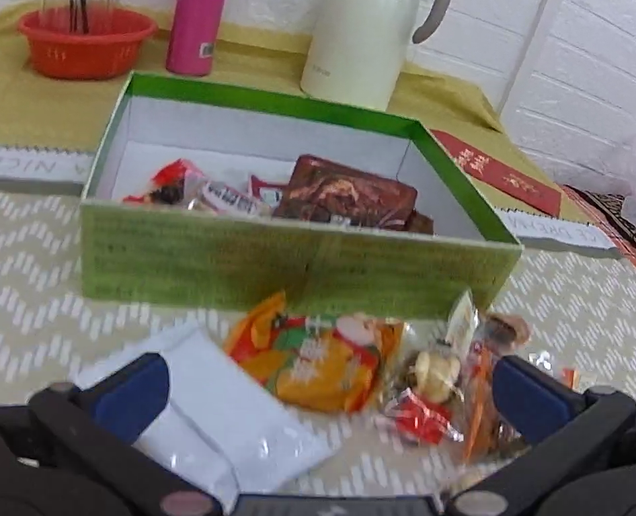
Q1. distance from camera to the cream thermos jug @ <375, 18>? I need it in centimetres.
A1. 59 centimetres

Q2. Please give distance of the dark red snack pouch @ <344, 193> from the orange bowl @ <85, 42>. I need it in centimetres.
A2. 34 centimetres

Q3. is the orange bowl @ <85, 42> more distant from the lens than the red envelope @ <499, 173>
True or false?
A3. False

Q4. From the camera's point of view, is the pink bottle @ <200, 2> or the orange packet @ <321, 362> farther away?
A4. The pink bottle

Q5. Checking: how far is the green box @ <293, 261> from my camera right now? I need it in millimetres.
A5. 287 millimetres

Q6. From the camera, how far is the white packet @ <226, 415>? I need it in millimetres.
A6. 216 millimetres

